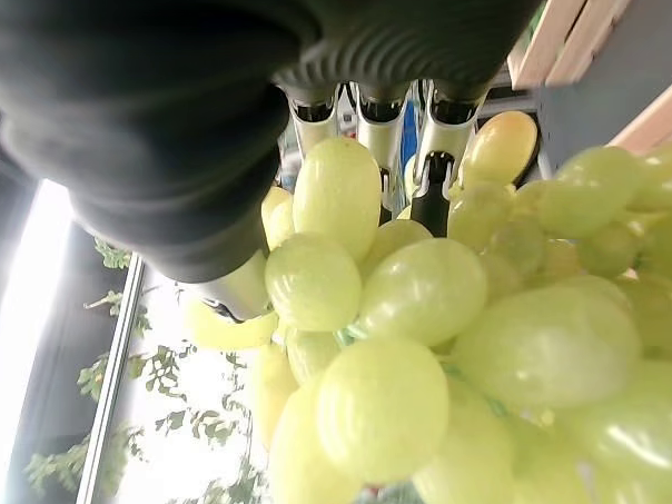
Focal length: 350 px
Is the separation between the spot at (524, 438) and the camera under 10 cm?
yes

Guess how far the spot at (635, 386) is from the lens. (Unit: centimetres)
6.5

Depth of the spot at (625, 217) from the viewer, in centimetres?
9.6

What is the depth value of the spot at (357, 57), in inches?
2.8

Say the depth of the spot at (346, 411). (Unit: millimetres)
64

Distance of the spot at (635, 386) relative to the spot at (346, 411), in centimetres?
5.3

